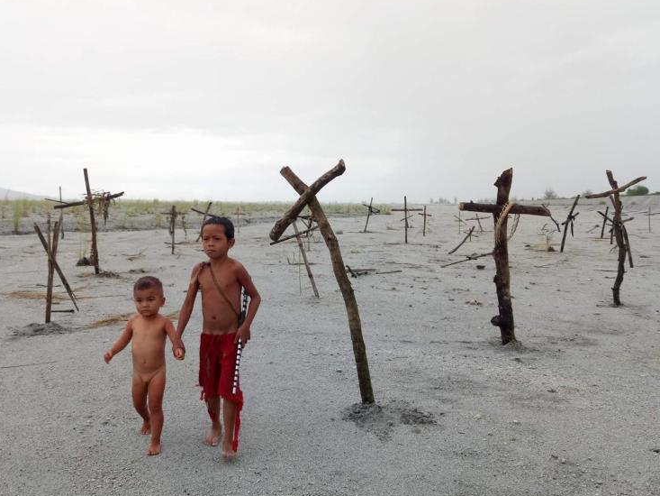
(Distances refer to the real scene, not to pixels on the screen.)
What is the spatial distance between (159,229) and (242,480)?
25780mm

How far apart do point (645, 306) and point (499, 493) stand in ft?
23.2

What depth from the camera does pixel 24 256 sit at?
49.0 feet

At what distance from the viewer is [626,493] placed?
316 centimetres

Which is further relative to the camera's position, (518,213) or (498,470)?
(518,213)

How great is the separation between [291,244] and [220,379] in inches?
626

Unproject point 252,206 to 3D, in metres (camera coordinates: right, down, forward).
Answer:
(-8.44, -4.41, 58.30)

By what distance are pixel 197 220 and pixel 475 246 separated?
18959mm

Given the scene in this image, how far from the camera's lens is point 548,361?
582 centimetres

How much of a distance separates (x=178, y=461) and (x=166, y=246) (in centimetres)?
1574

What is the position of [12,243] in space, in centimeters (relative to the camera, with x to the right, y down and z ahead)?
(-1104, -16, 1852)

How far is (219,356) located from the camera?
12.2 feet

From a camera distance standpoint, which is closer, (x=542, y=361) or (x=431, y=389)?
(x=431, y=389)

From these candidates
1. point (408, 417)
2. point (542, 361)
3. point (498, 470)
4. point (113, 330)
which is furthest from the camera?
point (113, 330)

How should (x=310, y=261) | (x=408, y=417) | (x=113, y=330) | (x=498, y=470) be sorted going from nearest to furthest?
(x=498, y=470)
(x=408, y=417)
(x=113, y=330)
(x=310, y=261)

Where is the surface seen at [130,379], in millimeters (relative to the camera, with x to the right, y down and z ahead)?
(-1949, 1280, 5150)

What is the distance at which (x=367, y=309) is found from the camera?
869 centimetres

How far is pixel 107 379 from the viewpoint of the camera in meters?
5.15

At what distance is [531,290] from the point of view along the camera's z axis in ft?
34.5

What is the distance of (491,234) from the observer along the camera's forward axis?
2377cm

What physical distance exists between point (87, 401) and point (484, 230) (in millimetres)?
23253

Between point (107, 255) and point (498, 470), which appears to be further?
point (107, 255)

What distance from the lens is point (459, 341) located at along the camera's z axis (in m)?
6.81
